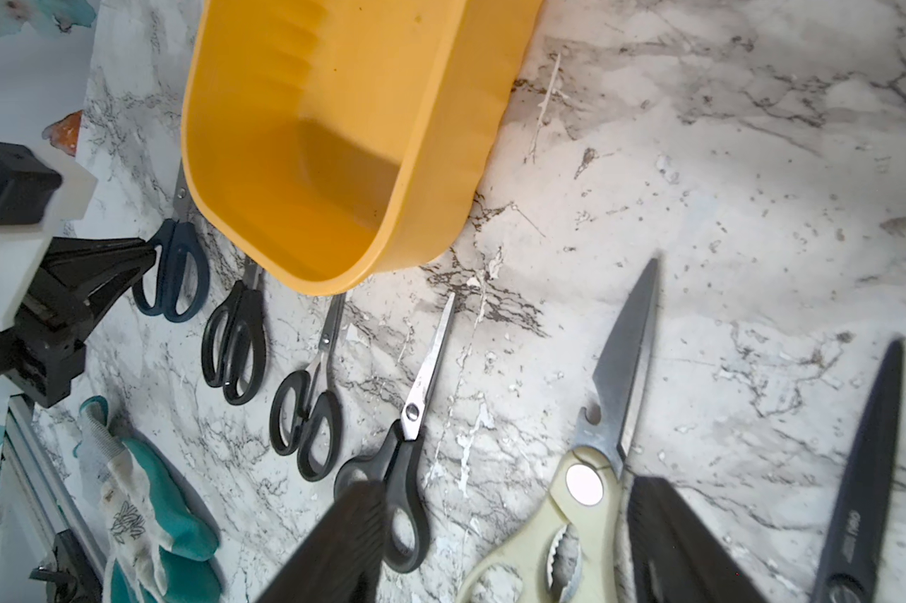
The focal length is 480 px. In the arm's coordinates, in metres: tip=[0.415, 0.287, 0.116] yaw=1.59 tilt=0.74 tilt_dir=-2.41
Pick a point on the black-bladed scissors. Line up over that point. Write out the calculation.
Black-bladed scissors: at (859, 479)
Going straight down, the gripper lands at: (629, 400)
Error right in the image ≈ 0.071 m
Error up in the image ≈ -0.014 m
Image right, in the arm's axes = (cos(yaw), sin(yaw)) = (cos(1.59), sin(1.59)) = (-0.019, 1.000)
Image up, in the arm's axes = (-sin(yaw), cos(yaw)) = (-1.000, -0.019)
Move = error right × image right + error up × image up = 0.071 × (-0.019, 1.000) + (-0.014) × (-1.000, -0.019) = (0.013, 0.071) m
Goal = tip + move = (0.415, 0.287) + (0.013, 0.071) = (0.428, 0.358) m
Distance to move = √(0.013² + 0.071²) = 0.072 m
Already lined up (within 0.02 m)? 0.072 ≥ 0.02, so no
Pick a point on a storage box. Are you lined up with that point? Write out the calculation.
Storage box: at (280, 12)
Going straight down, the gripper lands at: (629, 400)
Error right in the image ≈ -0.175 m
Error up in the image ≈ 0.174 m
Image right, in the arm's axes = (cos(yaw), sin(yaw)) = (cos(1.59), sin(1.59)) = (-0.019, 1.000)
Image up, in the arm's axes = (-sin(yaw), cos(yaw)) = (-1.000, -0.019)
Move = error right × image right + error up × image up = -0.175 × (-0.019, 1.000) + 0.174 × (-1.000, -0.019) = (-0.171, -0.178) m
Goal = tip + move = (0.415, 0.287) + (-0.171, -0.178) = (0.244, 0.109) m
Distance to move = √((-0.171)² + (-0.178)²) = 0.247 m
Lined up (within 0.02 m)? 0.247 ≥ 0.02, so no
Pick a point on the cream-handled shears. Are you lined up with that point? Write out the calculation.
Cream-handled shears: at (575, 524)
Going straight down, the gripper lands at: (629, 400)
Error right in the image ≈ -0.022 m
Error up in the image ≈ -0.049 m
Image right, in the arm's axes = (cos(yaw), sin(yaw)) = (cos(1.59), sin(1.59)) = (-0.019, 1.000)
Image up, in the arm's axes = (-sin(yaw), cos(yaw)) = (-1.000, -0.019)
Move = error right × image right + error up × image up = -0.022 × (-0.019, 1.000) + (-0.049) × (-1.000, -0.019) = (0.049, -0.021) m
Goal = tip + move = (0.415, 0.287) + (0.049, -0.021) = (0.464, 0.266) m
Distance to move = √(0.049² + (-0.021)²) = 0.053 m
Lined up (within 0.02 m)? 0.053 ≥ 0.02, so no
